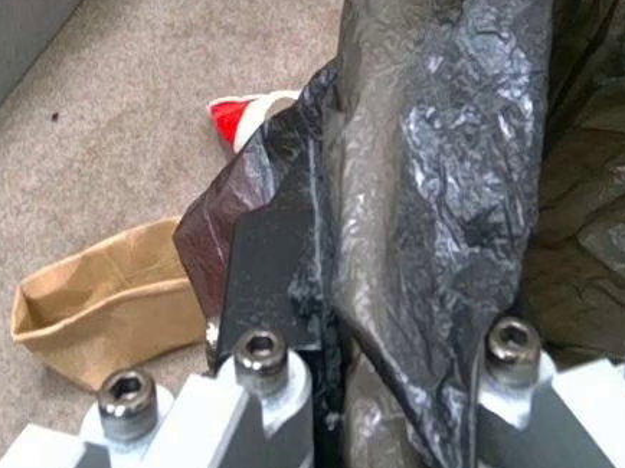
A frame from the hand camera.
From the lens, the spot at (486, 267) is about 11.2 cm away.
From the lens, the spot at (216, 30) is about 91.0 cm away.
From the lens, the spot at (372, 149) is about 12.2 cm away.
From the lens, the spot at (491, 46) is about 12.8 cm away.
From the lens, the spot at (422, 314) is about 10.8 cm away.
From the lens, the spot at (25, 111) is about 80.9 cm away.
